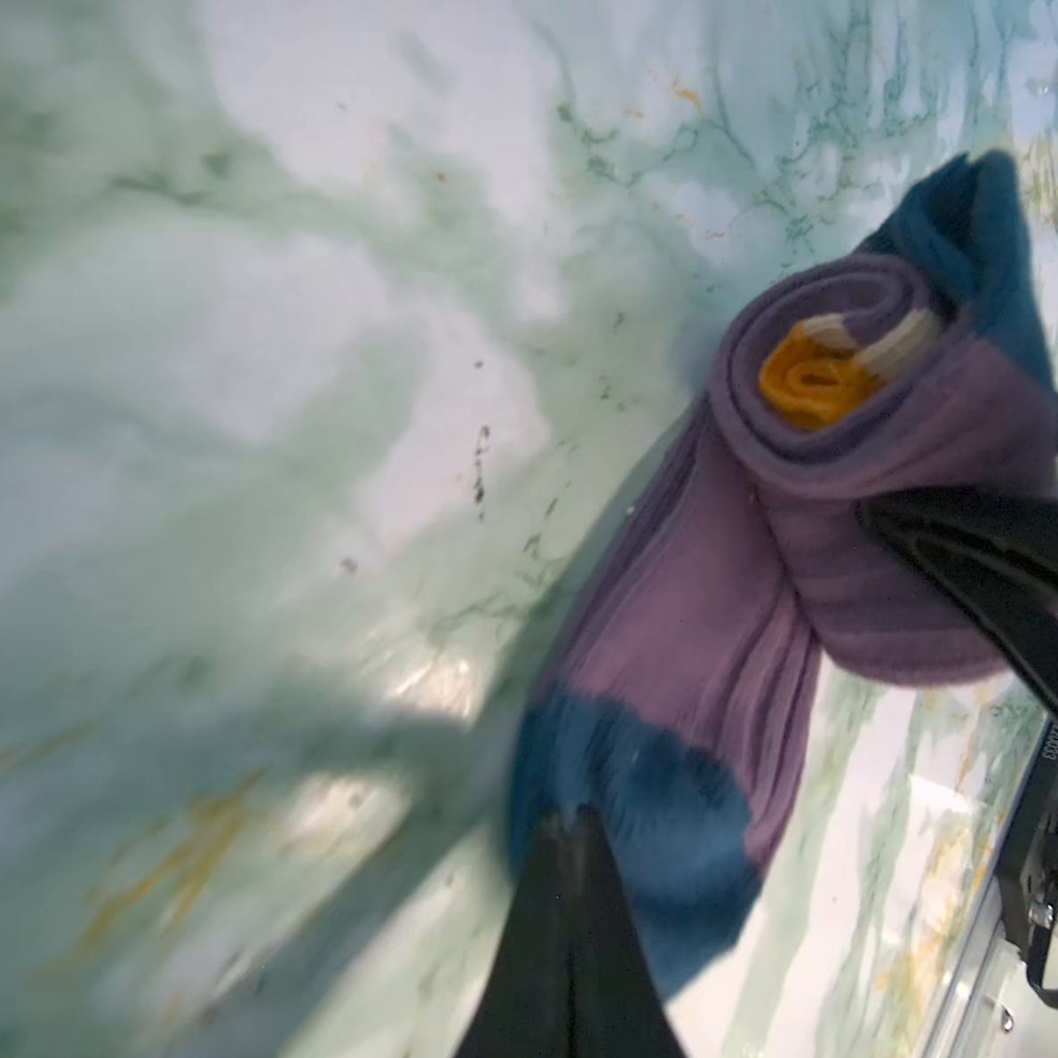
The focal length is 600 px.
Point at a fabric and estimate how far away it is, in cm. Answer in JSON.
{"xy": [743, 579], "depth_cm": 14.0}
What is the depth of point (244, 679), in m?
0.079
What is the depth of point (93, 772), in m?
0.070
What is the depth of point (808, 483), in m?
0.108
